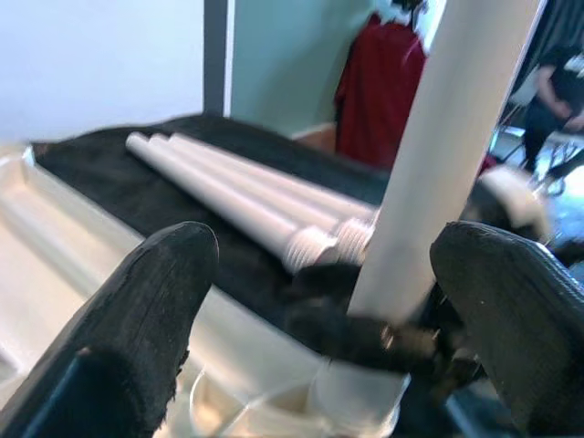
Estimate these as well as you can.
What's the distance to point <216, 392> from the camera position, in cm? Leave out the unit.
21.6
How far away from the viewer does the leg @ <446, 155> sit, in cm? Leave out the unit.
14.7
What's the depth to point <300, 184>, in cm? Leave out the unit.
44.7
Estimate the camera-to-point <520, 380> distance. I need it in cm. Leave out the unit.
6.7
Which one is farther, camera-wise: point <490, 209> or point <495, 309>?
point <490, 209>
